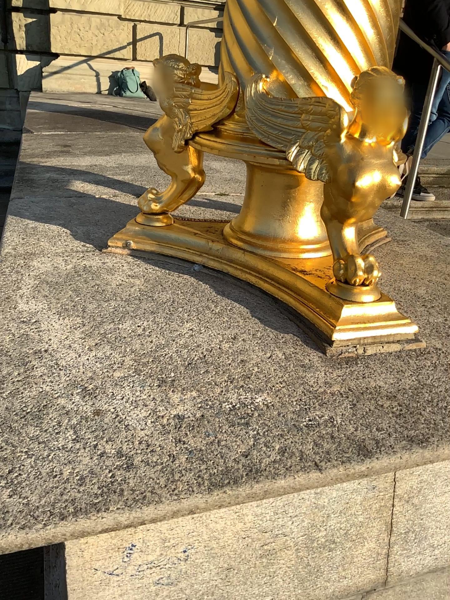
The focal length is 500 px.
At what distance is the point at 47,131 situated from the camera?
3006 millimetres

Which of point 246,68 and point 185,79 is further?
point 185,79

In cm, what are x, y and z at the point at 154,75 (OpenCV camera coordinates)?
(-17, -52, 119)

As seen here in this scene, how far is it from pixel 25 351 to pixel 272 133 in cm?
63

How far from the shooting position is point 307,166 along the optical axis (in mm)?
994

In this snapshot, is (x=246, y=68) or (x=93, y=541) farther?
(x=246, y=68)

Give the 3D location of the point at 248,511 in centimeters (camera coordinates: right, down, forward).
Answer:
(4, 38, 88)

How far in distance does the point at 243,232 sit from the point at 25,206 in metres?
0.87

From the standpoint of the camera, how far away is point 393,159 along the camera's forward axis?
96 cm

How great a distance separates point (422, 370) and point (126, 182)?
4.86 feet

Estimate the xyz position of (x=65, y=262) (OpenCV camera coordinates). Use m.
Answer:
(-0.40, -0.08, 1.26)

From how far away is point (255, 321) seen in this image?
40.7 inches

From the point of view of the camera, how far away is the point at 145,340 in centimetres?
94

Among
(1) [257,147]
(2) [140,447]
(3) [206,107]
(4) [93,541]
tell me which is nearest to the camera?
(2) [140,447]

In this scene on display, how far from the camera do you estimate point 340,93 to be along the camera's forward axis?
966mm

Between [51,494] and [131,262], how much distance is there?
753 mm

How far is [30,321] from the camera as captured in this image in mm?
982

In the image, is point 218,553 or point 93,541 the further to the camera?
point 218,553

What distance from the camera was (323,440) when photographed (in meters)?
0.73

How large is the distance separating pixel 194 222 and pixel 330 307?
543 millimetres

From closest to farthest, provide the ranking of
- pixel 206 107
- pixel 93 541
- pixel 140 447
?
pixel 140 447 < pixel 93 541 < pixel 206 107

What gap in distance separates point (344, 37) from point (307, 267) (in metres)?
0.48

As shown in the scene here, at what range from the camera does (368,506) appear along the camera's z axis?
977 mm
